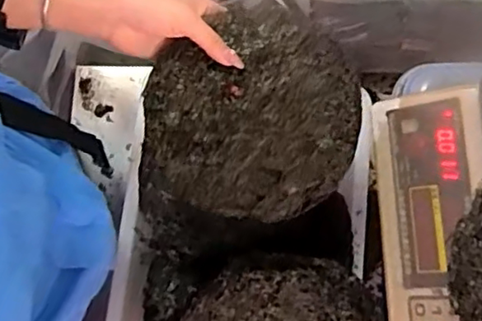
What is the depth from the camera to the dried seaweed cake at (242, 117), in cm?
55.9
